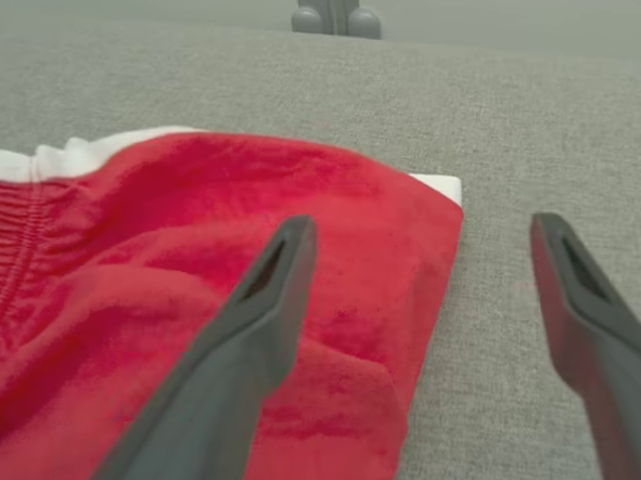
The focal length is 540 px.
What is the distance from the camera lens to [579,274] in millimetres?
89

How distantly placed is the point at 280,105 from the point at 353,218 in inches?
5.25

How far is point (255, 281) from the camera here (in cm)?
9.5

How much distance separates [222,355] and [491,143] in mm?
200

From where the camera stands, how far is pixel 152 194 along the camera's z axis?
0.567 ft

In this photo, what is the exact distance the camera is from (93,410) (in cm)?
13.1

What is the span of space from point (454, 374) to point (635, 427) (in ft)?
0.36

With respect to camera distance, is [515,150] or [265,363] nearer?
[265,363]

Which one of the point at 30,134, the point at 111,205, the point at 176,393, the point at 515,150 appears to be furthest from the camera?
the point at 30,134

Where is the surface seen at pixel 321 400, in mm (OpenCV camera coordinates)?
(1, 39, 136)

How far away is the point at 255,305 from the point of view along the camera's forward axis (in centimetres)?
9.0

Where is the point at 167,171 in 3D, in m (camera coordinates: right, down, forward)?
(-0.046, -0.021, 0.172)

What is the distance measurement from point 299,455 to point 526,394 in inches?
2.96

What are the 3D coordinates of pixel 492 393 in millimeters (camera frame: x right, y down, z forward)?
(54, 49, 168)

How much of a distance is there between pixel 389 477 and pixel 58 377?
0.09 meters

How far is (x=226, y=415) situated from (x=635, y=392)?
5.4 centimetres

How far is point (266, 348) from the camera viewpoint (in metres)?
0.09

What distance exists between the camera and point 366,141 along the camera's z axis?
253 millimetres

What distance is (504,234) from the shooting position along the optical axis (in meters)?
0.21

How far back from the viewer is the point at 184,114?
278 millimetres

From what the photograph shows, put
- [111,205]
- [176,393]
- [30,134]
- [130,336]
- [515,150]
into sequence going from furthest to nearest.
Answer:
[30,134]
[515,150]
[111,205]
[130,336]
[176,393]

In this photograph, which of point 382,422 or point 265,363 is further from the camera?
point 382,422

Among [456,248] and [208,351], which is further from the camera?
[456,248]
